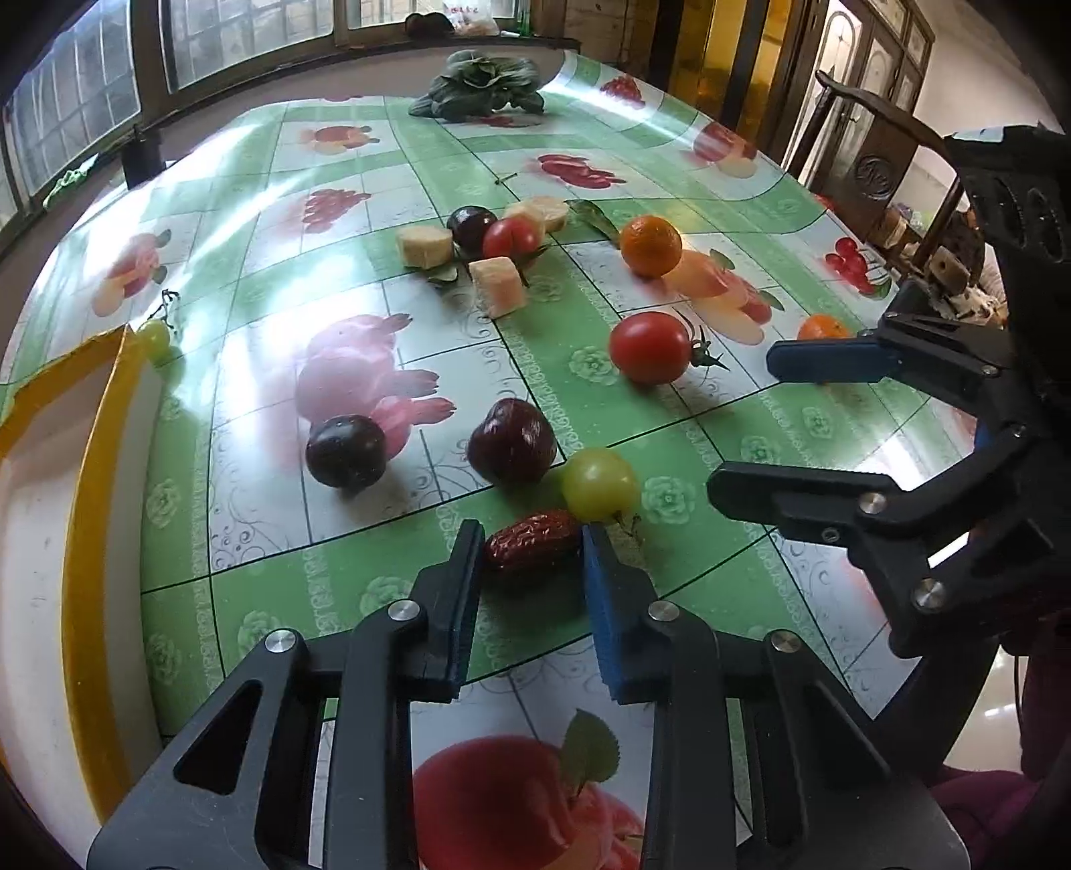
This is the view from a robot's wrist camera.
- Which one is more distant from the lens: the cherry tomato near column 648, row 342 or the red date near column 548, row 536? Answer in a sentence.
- The cherry tomato is the farther one.
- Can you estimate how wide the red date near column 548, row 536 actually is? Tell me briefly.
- Close to 15 mm.
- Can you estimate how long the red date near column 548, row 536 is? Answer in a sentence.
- It measures roughly 29 mm.
